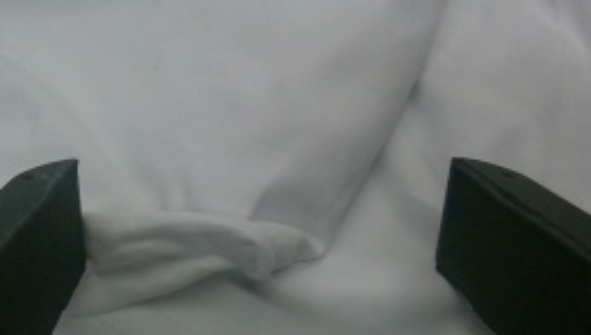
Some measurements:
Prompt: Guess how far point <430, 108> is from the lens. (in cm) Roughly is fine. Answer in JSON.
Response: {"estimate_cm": 11}

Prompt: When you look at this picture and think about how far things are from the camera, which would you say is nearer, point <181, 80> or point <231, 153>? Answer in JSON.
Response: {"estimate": "point <231, 153>"}

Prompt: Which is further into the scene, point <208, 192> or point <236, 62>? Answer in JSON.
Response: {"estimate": "point <236, 62>"}

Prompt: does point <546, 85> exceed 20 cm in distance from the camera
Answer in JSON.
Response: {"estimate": false}

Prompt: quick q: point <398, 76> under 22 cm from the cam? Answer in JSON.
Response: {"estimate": true}

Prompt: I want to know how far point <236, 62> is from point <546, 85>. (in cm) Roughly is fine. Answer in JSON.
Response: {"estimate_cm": 7}

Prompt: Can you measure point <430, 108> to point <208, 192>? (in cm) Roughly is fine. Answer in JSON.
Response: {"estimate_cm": 5}

